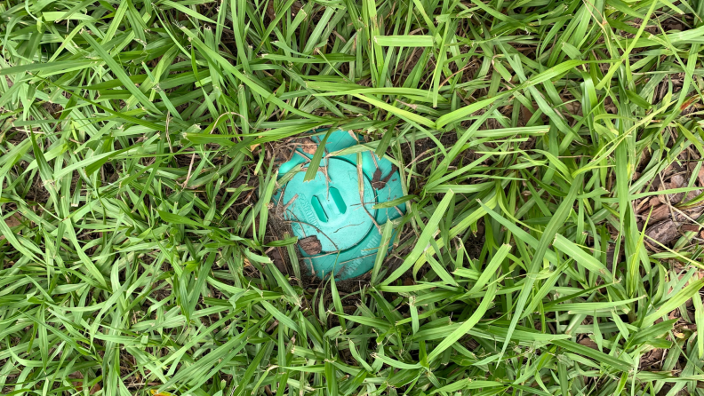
Query: what is distance of the termite bait station to the camera
Answer in a sentence.
Result: In this image, the depth of the termite bait station is roughly 325 mm.
Query: Estimate the real-world distance between the termite bait station at column 339, row 207 and the spot at pixel column 131, row 205. Answer in a sentence.
Result: In the real scene, the termite bait station at column 339, row 207 and the spot at pixel column 131, row 205 are separated by 140 mm, point to point.
Query: distance the spot at pixel column 12, row 320 and the spot at pixel column 652, row 140
Answer in a sentence.
Result: In the real scene, the spot at pixel column 12, row 320 and the spot at pixel column 652, row 140 are separated by 434 mm, point to point.
Query: If I'm looking through this camera, how far away is the spot at pixel column 652, row 140? Answer in a sentence.
Result: By my estimate, the spot at pixel column 652, row 140 is 303 mm from the camera.
Query: Looking at this photo, what's the depth of the spot at pixel column 12, row 320? Answer in a sentence.
Result: The distance from the camera to the spot at pixel column 12, row 320 comes out to 331 mm.
Query: Tell me the distance from the viewpoint to the spot at pixel column 679, row 204. Answer in a sentence.
Result: The depth at the spot at pixel column 679, row 204 is 321 mm.
Query: Please tell me the depth of the spot at pixel column 131, row 205 as seen from the camera. Answer in a sentence.
Result: The estimated depth of the spot at pixel column 131, row 205 from the camera is 328 mm.
